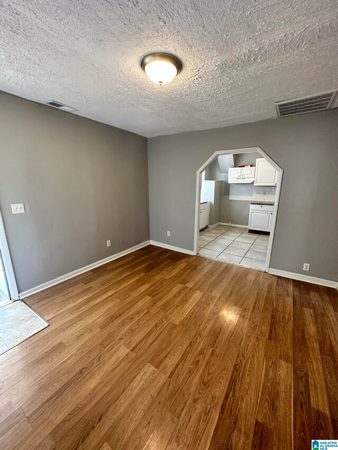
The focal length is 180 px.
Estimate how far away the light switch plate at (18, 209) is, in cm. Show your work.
Opposite edges: (11, 208), (24, 208)
Physical size ≈ 16.9 cm
Apparent size = 24 − 11 = 13 px
Depth = focal length × physical size ÷ apparent size = 180 × 16.9 ÷ 13 = 234.0 cm
